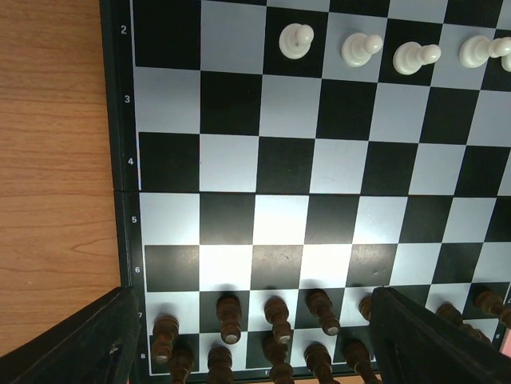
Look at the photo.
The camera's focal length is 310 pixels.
Operator: How far is the white pawn at 359,47 from the board at 281,176? [cm] Answer in a sentence.
Robot: The distance separating the white pawn at 359,47 and the board at 281,176 is roughly 7.6 centimeters.
Operator: Give me the depth of the white pawn at 359,47. [cm] Answer in a sentence.
Robot: The depth at the white pawn at 359,47 is 15.4 centimeters.
Operator: How wide is the white pawn at 359,47, so I know how far to open the claw? [cm] Answer in a sentence.
Robot: The width across the white pawn at 359,47 works out to 1.9 centimeters.
